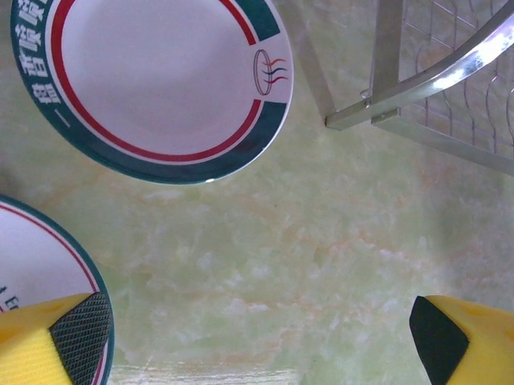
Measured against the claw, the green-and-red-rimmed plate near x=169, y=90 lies left.
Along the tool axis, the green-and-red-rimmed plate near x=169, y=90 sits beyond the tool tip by 18.5 cm.
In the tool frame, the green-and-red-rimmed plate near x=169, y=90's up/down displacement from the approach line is 2.2 cm up.
